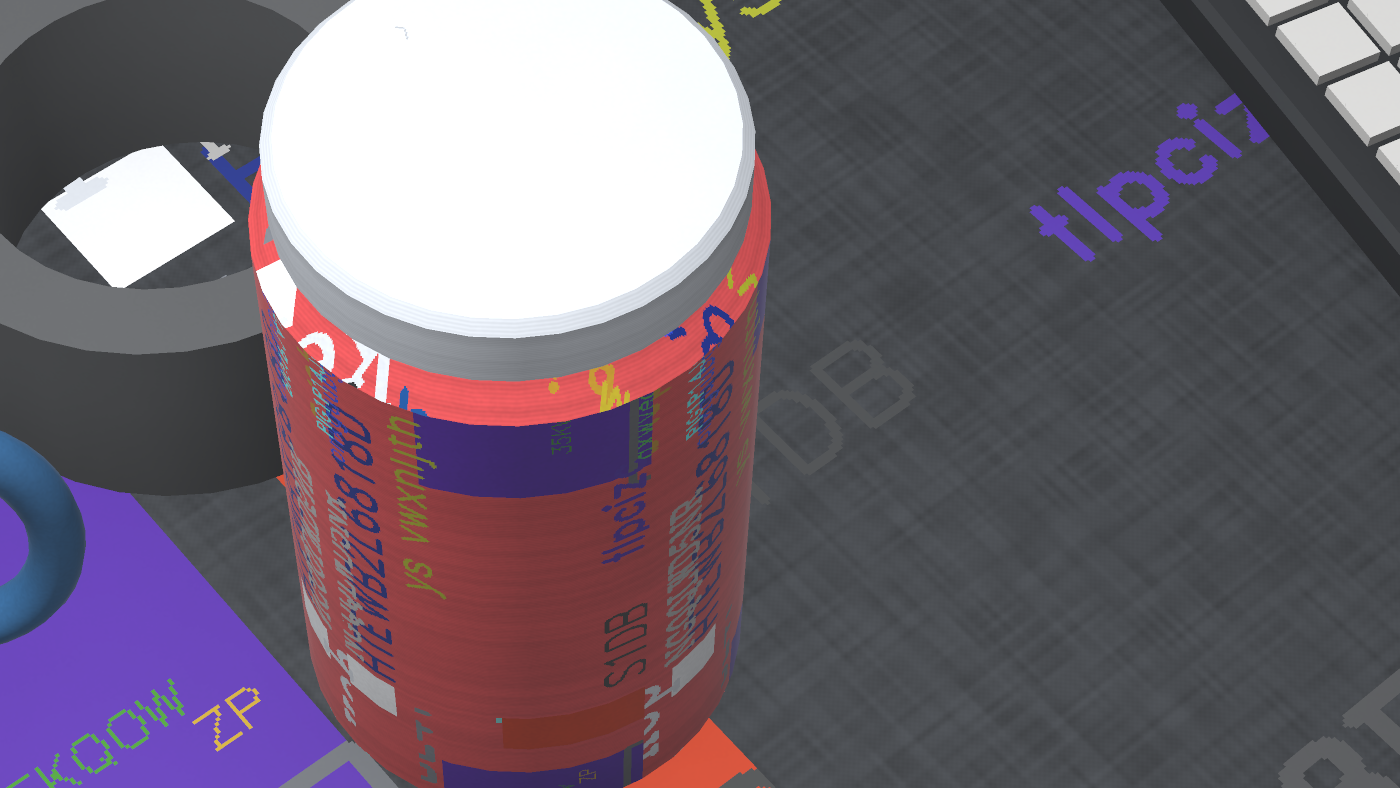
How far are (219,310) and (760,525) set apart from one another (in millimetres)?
115

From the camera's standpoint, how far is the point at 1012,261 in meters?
0.650

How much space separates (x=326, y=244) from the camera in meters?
0.457

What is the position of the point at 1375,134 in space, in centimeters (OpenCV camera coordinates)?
(14.3, -5.5, 65.1)

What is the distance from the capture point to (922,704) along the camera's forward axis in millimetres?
588

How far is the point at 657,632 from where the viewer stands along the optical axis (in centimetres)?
53.0

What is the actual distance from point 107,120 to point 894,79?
17.1 centimetres

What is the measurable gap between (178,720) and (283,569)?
0.124ft

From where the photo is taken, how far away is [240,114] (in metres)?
0.653

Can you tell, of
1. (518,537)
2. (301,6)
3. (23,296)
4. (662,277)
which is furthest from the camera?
(301,6)

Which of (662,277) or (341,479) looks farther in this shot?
(341,479)

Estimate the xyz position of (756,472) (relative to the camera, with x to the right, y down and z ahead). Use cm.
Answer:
(1.1, 1.6, 61.7)

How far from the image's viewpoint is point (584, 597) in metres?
0.508

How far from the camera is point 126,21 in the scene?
62.8 cm

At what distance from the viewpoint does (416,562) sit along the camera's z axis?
50.1 cm

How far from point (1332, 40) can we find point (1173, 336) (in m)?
0.079

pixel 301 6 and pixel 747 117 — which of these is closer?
pixel 747 117
